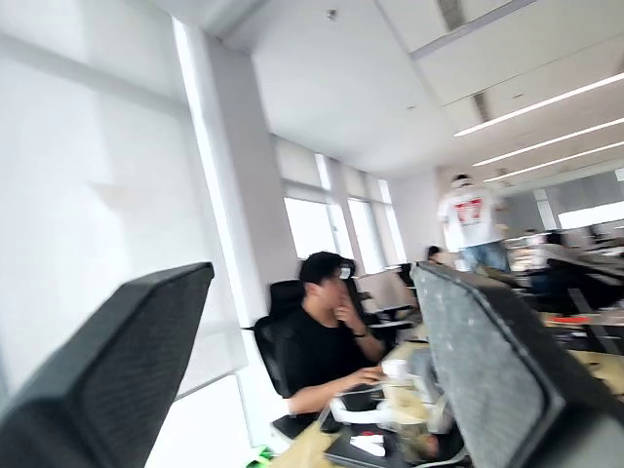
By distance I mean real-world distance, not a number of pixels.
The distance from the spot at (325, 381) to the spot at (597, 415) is 1.221m.
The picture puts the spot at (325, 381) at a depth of 1.163m.
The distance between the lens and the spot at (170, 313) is 0.074m.
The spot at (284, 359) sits 1.156m from the camera.
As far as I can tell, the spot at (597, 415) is 0.044m from the camera.
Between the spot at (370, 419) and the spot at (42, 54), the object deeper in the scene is the spot at (42, 54).
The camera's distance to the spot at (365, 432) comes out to 0.678m.
